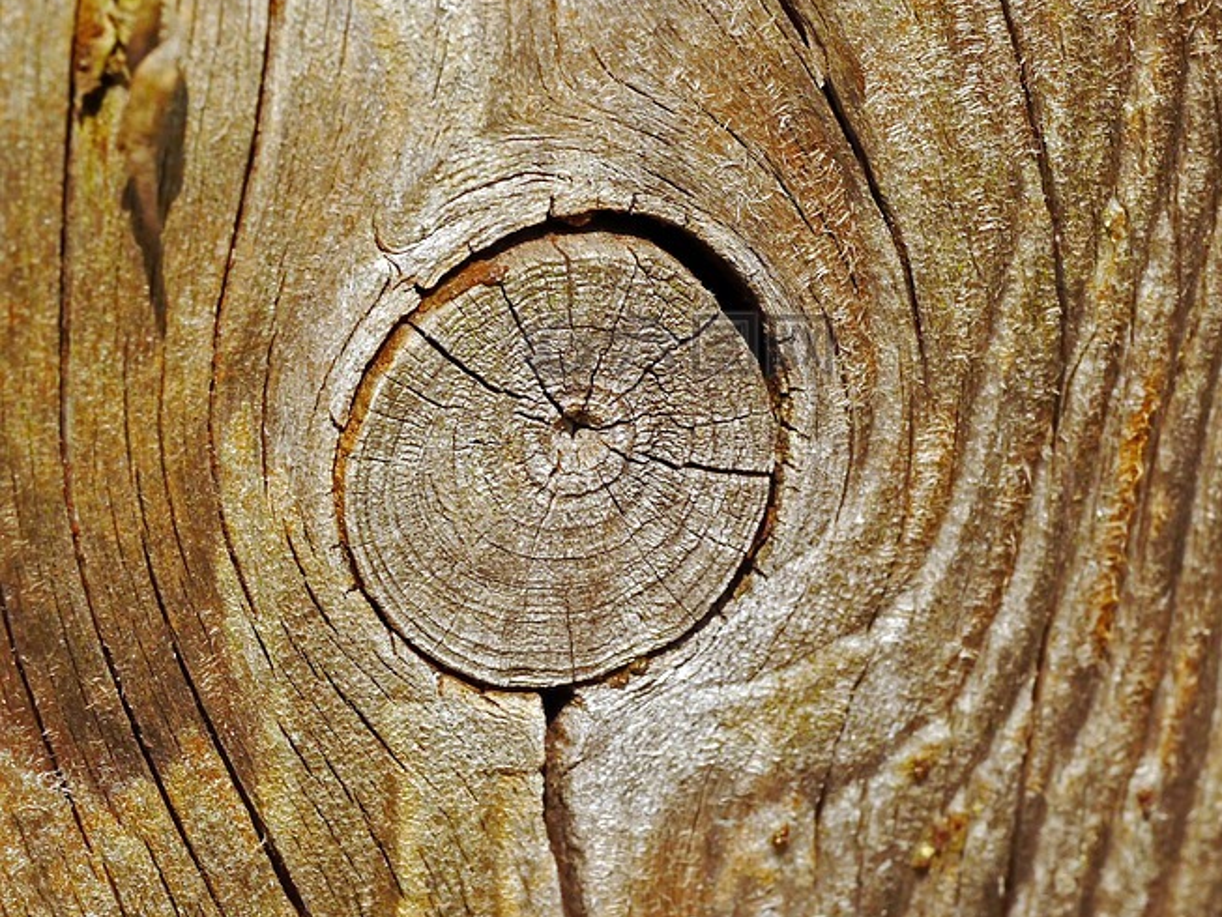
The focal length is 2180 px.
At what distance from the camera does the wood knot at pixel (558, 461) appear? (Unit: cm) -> 14.6
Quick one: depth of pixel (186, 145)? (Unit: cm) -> 13.9
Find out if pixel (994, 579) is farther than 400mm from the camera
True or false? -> false
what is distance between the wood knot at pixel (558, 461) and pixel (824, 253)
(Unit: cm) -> 2.3
